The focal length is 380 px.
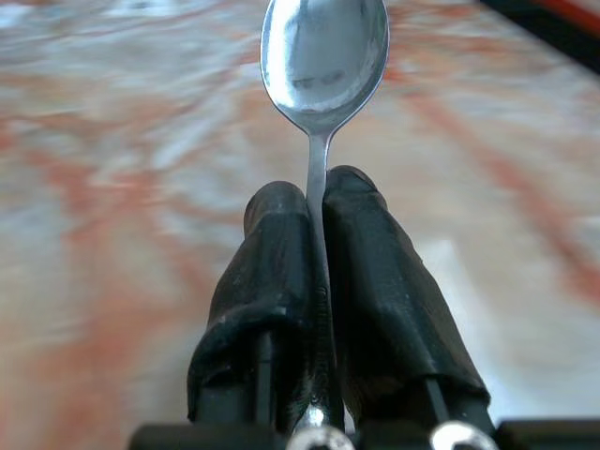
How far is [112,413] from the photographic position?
0.154m

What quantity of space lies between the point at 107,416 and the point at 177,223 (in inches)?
4.54

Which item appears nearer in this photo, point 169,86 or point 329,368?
point 329,368

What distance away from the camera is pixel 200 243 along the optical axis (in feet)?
0.738

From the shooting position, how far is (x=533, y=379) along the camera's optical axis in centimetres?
16.0

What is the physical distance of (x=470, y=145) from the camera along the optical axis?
0.300m

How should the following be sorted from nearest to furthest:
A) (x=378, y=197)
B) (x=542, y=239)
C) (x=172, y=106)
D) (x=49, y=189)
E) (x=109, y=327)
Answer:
1. (x=378, y=197)
2. (x=109, y=327)
3. (x=542, y=239)
4. (x=49, y=189)
5. (x=172, y=106)

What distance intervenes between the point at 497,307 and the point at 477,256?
0.035 meters

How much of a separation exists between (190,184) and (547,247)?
9.13 inches

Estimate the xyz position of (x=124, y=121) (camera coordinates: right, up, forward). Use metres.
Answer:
(-0.158, 0.090, 0.336)

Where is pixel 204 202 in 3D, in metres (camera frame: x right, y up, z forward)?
(-0.064, 0.013, 0.252)

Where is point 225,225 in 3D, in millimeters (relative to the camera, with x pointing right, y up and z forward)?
(-46, -3, 236)

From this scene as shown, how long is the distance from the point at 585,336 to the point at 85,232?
280mm

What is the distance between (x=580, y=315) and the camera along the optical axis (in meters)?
0.183

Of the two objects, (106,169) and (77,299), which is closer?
(77,299)

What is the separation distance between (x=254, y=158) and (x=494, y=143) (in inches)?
7.63

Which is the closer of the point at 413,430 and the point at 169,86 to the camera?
the point at 413,430

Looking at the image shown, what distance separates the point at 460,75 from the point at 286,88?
353mm

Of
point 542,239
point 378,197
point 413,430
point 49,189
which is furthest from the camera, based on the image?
point 49,189

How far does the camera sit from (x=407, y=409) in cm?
6.8

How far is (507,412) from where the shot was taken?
0.151 m

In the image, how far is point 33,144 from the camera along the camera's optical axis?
0.311m

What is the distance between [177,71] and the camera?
0.421 meters
